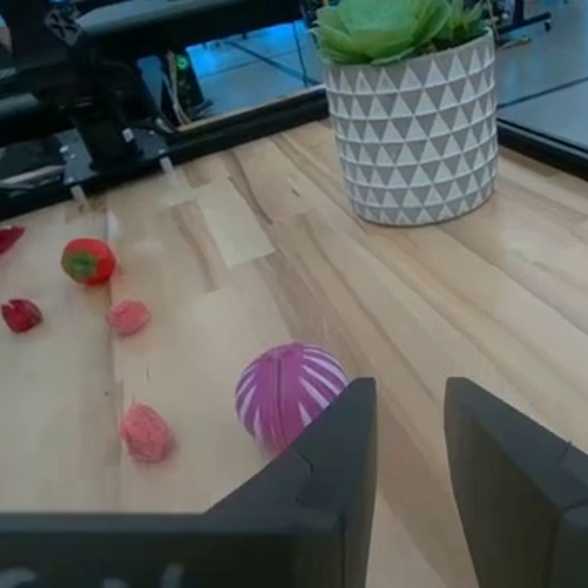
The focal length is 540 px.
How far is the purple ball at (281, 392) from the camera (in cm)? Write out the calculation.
Real size ≈ 5.2 cm
Edge pixels: (246, 428), (323, 350)
Size in the image = √((323 - 246)² + (428 - 350)²) = 110 px
Distance from the camera = focal length × real size / size in the image = 540 × 5.2 / 110 = 25.5 cm
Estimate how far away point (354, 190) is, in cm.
43.8
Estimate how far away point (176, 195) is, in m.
0.582
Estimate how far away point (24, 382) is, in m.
0.356
